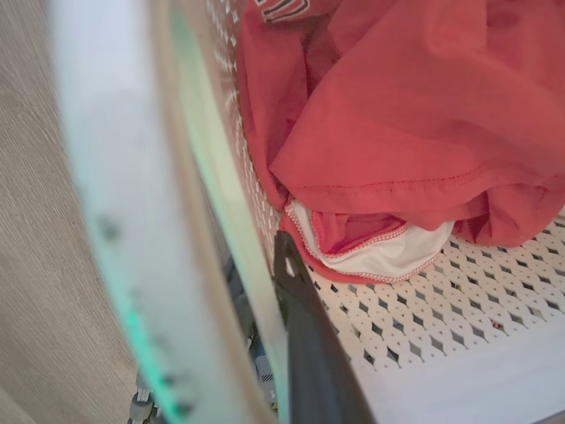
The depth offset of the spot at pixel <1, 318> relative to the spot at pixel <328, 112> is 0.288 m.
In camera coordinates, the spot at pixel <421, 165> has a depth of 0.137 m.
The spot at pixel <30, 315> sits 0.420 m from the camera.
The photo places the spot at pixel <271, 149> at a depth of 0.145 m.
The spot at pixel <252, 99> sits 0.131 m from the camera.
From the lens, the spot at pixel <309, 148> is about 0.134 m away.
